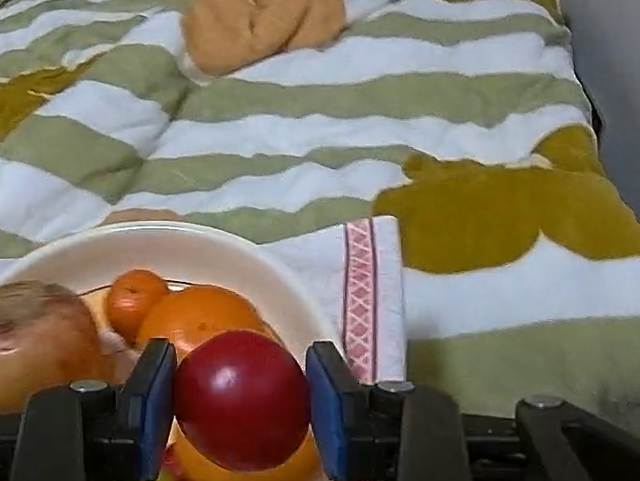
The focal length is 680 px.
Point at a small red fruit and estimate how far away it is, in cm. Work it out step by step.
Location: (239, 397)
Endpoints: (241, 330), (241, 470)
Size in pixels = 470 − 330 = 140 px
Real size ≈ 2.8 cm
Distance = focal length × real size / size in pixels = 680 × 2.8 / 140 = 13.6 cm
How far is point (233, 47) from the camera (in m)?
0.830
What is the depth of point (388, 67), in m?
0.777
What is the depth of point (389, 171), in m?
0.595
